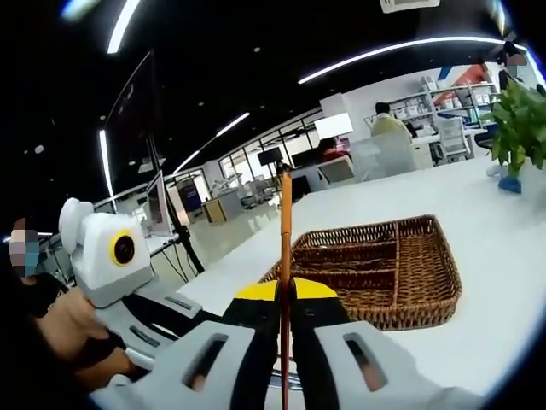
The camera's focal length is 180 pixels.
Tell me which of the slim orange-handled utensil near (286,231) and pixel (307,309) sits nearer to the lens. Pixel (307,309).
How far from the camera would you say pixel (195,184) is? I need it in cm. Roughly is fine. 538 centimeters.
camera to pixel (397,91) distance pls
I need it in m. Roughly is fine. 3.46 meters.
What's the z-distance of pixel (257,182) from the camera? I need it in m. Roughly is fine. 5.40 meters.
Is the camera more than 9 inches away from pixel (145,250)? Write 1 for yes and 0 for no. 0
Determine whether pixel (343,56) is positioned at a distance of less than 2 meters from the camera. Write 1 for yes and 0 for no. 0
